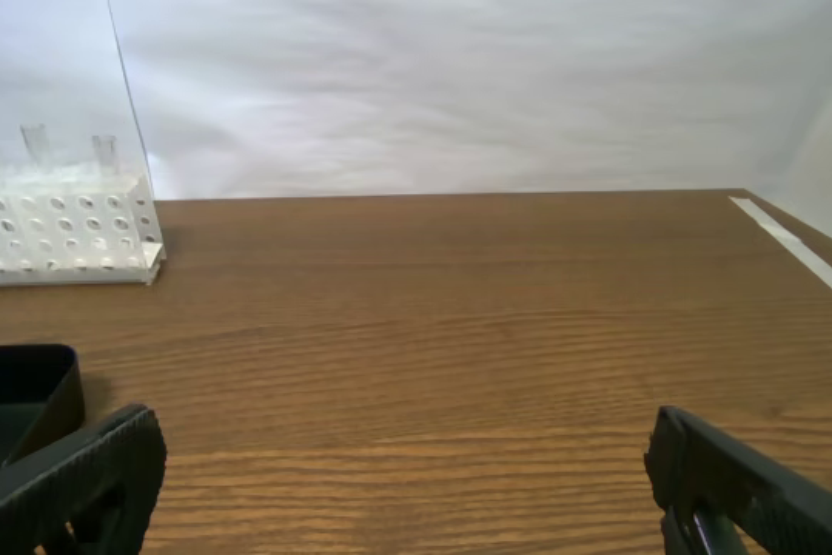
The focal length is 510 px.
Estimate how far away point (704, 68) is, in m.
0.595
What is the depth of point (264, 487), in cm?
28.1
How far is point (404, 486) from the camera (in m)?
0.285
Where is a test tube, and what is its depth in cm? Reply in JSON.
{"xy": [34, 131], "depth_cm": 44.1}
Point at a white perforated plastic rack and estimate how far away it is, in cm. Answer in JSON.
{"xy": [39, 222], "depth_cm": 41.1}
